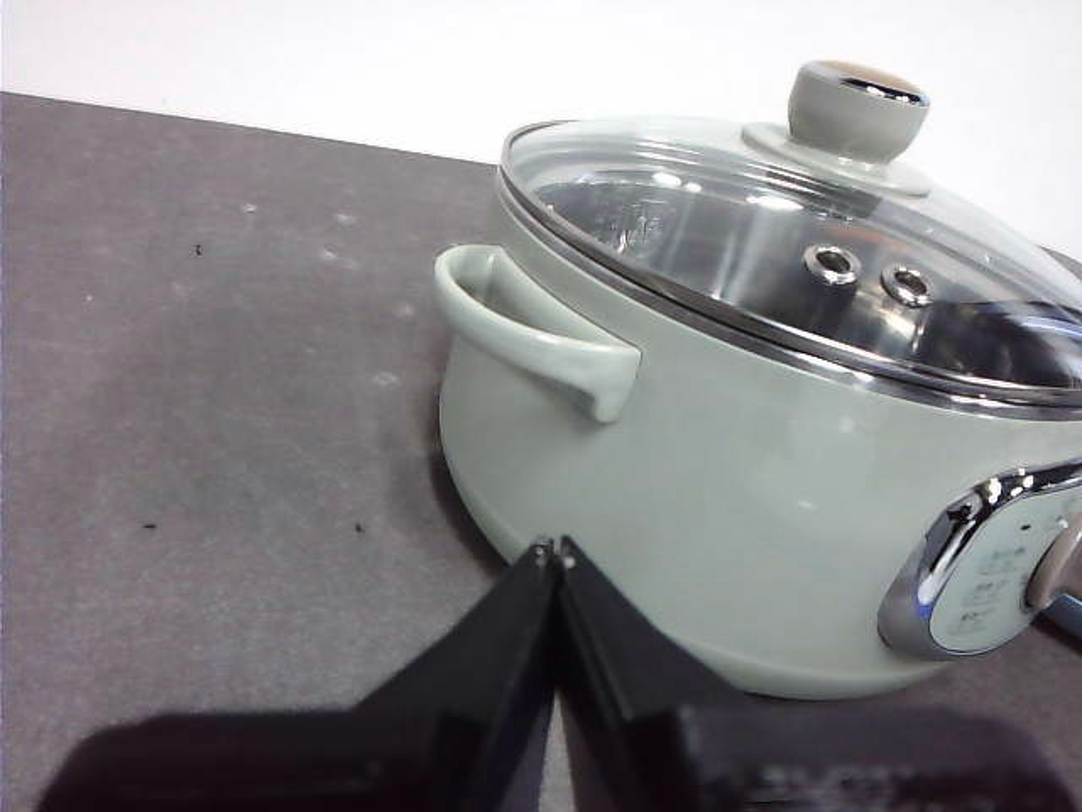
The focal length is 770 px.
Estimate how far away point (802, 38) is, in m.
0.809
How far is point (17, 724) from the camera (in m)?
0.212
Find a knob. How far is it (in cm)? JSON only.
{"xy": [851, 110], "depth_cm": 25.7}
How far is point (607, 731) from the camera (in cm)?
8.1
